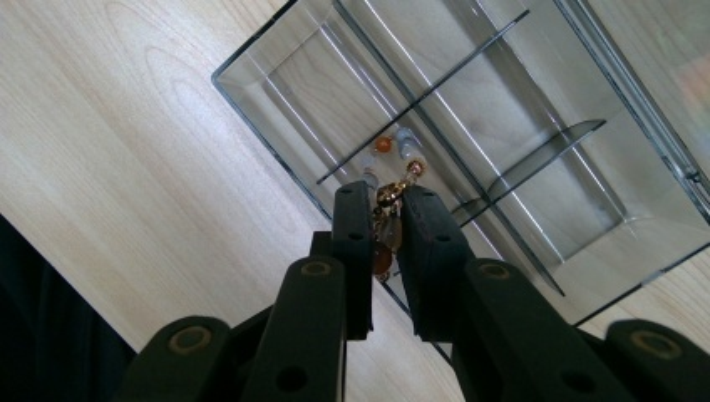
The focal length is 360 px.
Input: the camera and point [647, 22] more than 0.09 m apart? Answer yes or no.
Output: Yes.
Input: Where along the depth axis is point [39, 49], counting from the camera, in m?
Output: 0.194 m.
Input: Work out how far point [479, 243] is from the camera's viewpoint. I need it in m.
Output: 0.199 m.
Input: Estimate depth: point [451, 250]. I need it in m.
Output: 0.076 m.
Input: Could you estimate how far point [687, 309] is from the camera, in m?
Output: 0.200 m.
Input: the camera and point [601, 228] less than 0.1 m apart? Answer yes or no.
Output: No.
Input: Now find how far point [451, 250] is from point [687, 309]. I need it in m.
Output: 0.211 m.
